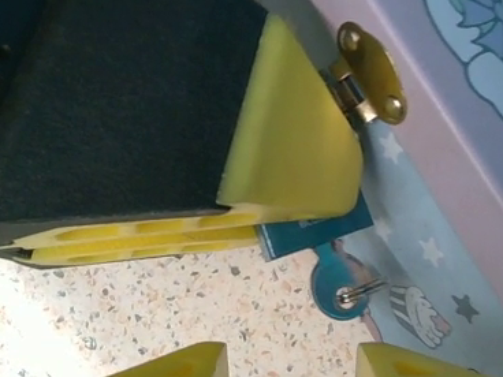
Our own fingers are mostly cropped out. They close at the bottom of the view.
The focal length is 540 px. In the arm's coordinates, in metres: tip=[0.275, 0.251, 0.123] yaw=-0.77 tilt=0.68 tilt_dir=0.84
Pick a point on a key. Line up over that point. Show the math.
Key: pixel (336, 294)
Going straight down, the gripper lands at: (299, 326)
Gap right in the picture ≈ 0.010 m
Gap up in the picture ≈ 0.013 m
Picture right, in the arm's axes = (cos(yaw), sin(yaw)) = (cos(-0.77), sin(-0.77)) = (0.718, -0.696)
Picture up, in the arm's axes = (-sin(yaw), cos(yaw)) = (0.696, 0.718)
Move = gap right · picture right + gap up · picture up = 0.010 · (0.718, -0.696) + 0.013 · (0.696, 0.718) = (0.016, 0.002) m
New position = tip + move = (0.275, 0.251) + (0.016, 0.002) = (0.291, 0.253) m
Length of the move = √(0.016² + 0.002²) = 0.016 m
Lined up to begin with (within 0.02 m)? 0.016 < 0.02, so yes
